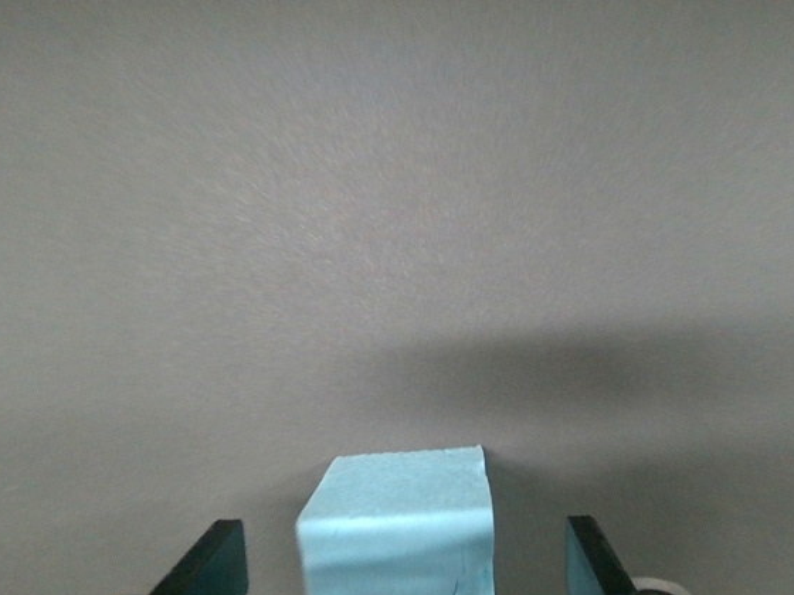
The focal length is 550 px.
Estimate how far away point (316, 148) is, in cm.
19.9
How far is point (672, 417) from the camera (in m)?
0.204
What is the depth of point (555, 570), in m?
0.211
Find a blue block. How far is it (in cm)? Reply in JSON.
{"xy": [396, 527], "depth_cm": 15.3}
